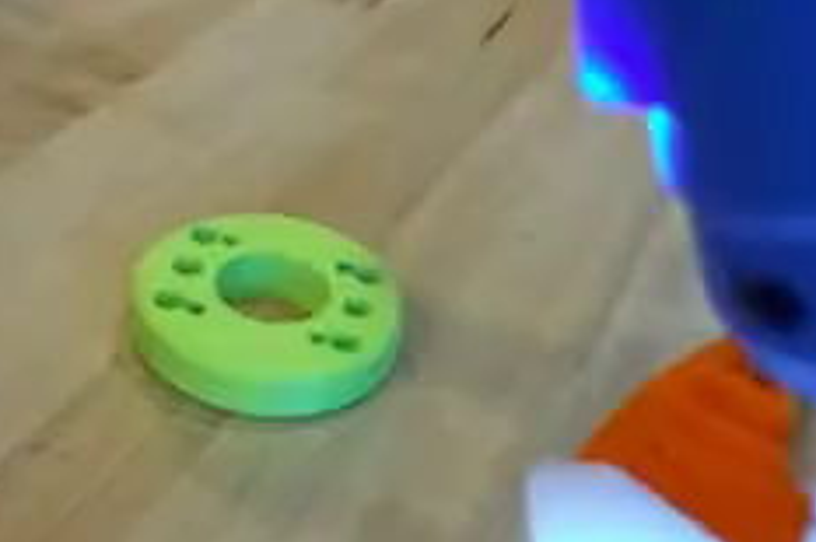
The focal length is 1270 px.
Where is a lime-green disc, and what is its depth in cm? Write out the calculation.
Position in the image: (264, 298)
Edge pixels: (131, 316), (400, 316)
Apparent size = 400 - 131 = 269 px
Actual size ≈ 8.6 cm
Distance = focal length * actual size / apparent size = 1270 * 8.6 / 269 = 40.6 cm
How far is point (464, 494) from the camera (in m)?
0.390
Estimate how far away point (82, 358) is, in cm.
40.3
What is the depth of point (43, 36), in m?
0.556
